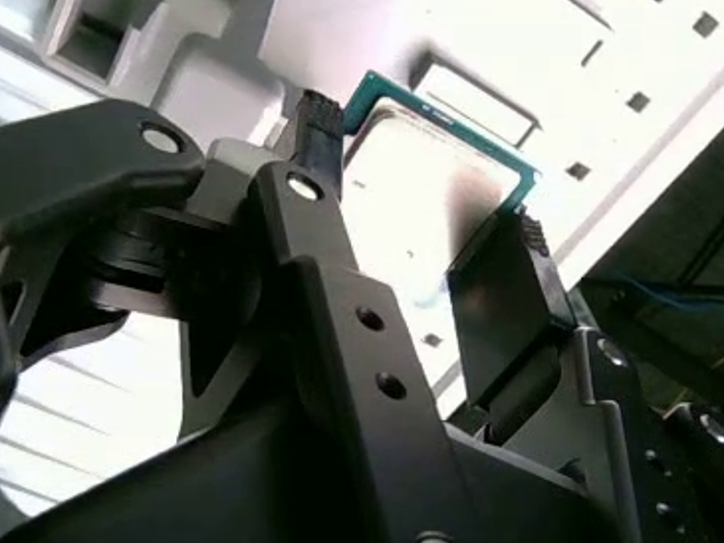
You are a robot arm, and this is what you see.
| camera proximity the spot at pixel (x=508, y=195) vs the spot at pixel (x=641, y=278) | The spot at pixel (x=508, y=195). |
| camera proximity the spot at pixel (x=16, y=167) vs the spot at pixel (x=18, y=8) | The spot at pixel (x=16, y=167). |
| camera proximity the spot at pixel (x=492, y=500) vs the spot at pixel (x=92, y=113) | The spot at pixel (x=492, y=500). |
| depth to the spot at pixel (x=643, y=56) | 14 inches. |
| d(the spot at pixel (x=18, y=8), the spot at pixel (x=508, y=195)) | 10 inches. |
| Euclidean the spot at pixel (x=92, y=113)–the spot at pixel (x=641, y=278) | 55 inches. |
